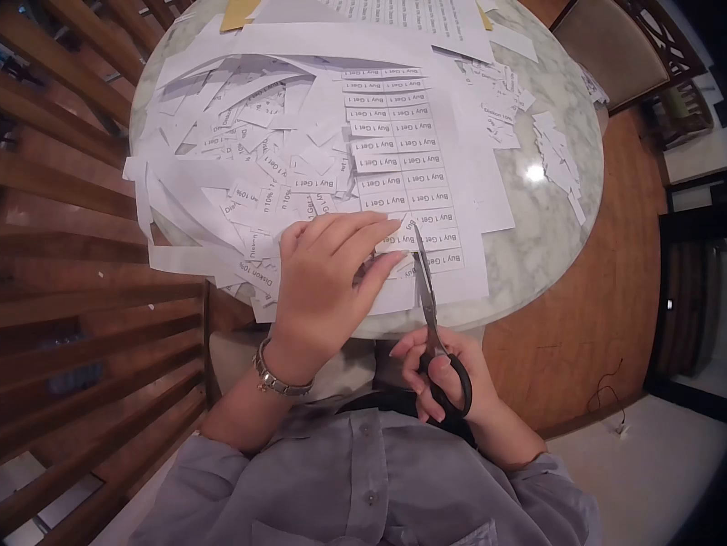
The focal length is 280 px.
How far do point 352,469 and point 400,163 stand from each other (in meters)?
0.27

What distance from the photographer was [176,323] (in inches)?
27.31

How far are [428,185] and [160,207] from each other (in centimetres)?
26.4

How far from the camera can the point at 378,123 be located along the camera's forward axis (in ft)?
0.74

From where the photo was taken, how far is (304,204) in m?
0.23

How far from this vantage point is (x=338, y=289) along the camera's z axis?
0.548ft

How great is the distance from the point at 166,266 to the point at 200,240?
0.195ft

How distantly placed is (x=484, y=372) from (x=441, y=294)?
7.4 centimetres

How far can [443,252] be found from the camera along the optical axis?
230 mm

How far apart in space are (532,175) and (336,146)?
212 mm

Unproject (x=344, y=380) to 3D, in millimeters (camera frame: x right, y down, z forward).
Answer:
(-24, 141, 350)

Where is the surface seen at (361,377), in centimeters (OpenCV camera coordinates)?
(-0.1, 14.2, 36.4)

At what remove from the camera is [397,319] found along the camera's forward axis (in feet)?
0.80

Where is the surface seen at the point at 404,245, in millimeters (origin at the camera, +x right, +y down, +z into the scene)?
(33, -22, 219)

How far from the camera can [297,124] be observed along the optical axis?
0.23 m

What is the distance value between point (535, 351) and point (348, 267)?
1.19 m

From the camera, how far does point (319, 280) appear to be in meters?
0.17

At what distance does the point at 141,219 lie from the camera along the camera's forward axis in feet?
0.76
